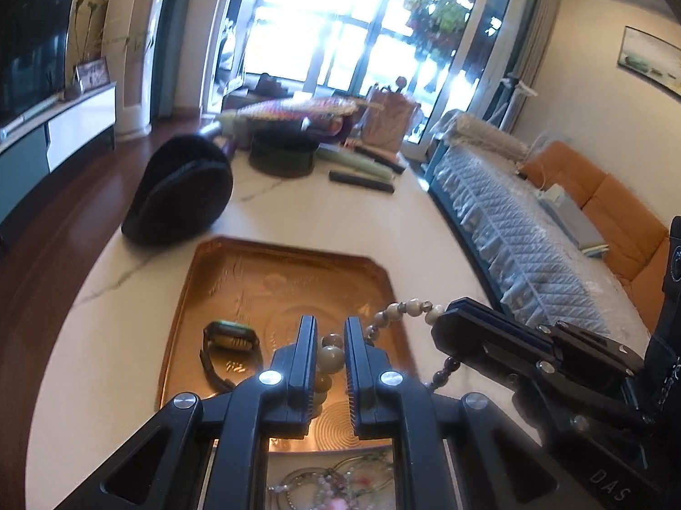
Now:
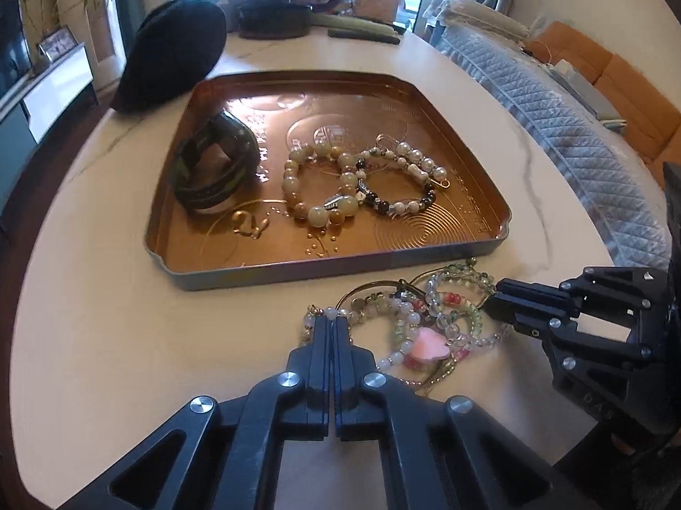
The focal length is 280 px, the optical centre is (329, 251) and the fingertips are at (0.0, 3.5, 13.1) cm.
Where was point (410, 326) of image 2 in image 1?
[327, 496]
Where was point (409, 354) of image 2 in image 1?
out of view
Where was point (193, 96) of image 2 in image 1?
[196, 256]
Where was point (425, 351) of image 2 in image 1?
[334, 509]
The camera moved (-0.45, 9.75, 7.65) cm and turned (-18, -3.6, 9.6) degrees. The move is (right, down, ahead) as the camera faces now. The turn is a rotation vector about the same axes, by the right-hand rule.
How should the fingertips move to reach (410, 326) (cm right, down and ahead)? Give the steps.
In image 1: (327, 496)
Lens distortion: too large to triangulate
Depth ≈ 14.3 cm
Right of the camera ≈ 4.4 cm
Down from the camera ≈ 4.1 cm
Offset = (right, down, depth) - fingertips = (4.4, 4.1, 14.3) - (0.0, 3.5, 13.1) = (4.4, 0.6, 1.2) cm
Would the fingertips close on that exact spot? maybe
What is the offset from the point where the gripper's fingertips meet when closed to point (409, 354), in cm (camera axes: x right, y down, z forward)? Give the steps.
In image 1: out of view, so can't triangulate
Depth ≈ 13.4 cm
Right of the camera ≈ 4.2 cm
Down from the camera ≈ 5.4 cm
Offset = (right, down, depth) - fingertips = (4.2, 5.4, 13.4) - (0.0, 3.5, 13.1) = (4.2, 1.9, 0.3) cm
Would the fingertips close on that exact spot? no
